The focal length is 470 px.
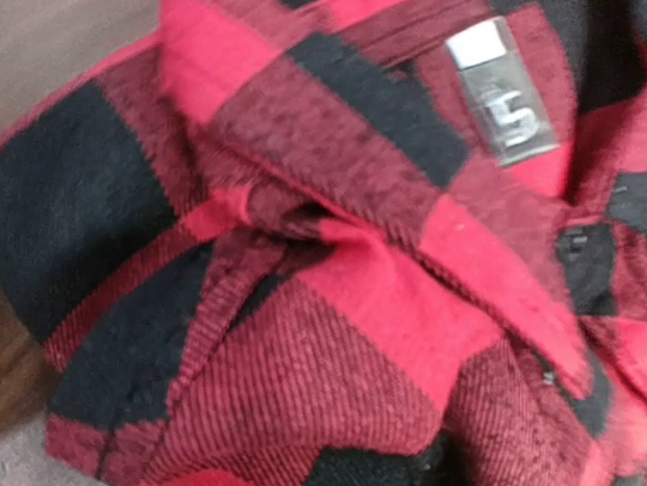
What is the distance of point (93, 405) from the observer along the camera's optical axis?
0.079 metres

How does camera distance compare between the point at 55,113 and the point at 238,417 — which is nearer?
the point at 238,417

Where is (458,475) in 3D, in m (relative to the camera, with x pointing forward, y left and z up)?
(0.080, -0.025, -0.044)

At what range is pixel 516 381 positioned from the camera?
8.1 centimetres

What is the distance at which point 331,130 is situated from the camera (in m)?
0.088

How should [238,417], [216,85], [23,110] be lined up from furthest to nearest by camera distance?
[23,110] > [216,85] > [238,417]

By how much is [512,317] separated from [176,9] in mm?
98

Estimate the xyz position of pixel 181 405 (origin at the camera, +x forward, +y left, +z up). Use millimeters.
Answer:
(71, 23, -25)

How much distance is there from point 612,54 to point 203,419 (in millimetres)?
143

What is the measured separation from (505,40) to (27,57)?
0.140 metres

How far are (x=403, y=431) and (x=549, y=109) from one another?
0.321ft

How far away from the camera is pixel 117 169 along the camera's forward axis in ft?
0.348

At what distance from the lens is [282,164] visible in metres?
0.086

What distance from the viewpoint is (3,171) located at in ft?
0.332

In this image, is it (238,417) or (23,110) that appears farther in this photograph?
(23,110)

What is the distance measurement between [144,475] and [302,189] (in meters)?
0.059

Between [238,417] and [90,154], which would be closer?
[238,417]

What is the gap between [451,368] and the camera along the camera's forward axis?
0.255ft

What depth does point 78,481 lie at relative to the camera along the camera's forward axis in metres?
0.114

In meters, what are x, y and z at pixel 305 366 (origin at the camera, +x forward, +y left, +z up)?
(0.070, 0.003, -0.019)

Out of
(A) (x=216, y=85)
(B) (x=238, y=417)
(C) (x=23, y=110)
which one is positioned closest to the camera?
(B) (x=238, y=417)

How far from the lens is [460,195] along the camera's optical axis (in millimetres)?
87

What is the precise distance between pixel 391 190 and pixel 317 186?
0.044ft
